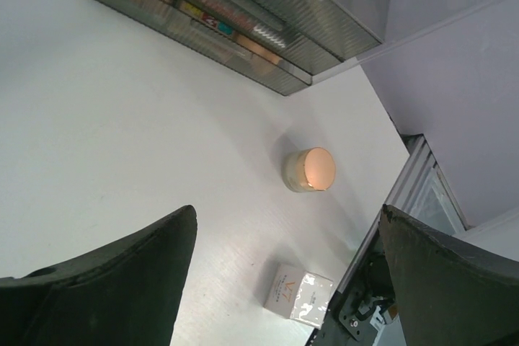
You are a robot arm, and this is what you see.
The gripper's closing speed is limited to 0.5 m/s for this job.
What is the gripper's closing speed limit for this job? The closing speed limit is 0.5 m/s.
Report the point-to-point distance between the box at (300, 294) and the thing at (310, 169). A straight line from the box at (300, 294) to the thing at (310, 169) would be 14.7 centimetres long.
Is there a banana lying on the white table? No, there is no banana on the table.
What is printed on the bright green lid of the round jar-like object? The lid is peach-orange, not green.
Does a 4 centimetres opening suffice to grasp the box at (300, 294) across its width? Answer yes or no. No
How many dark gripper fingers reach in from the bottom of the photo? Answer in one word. Two
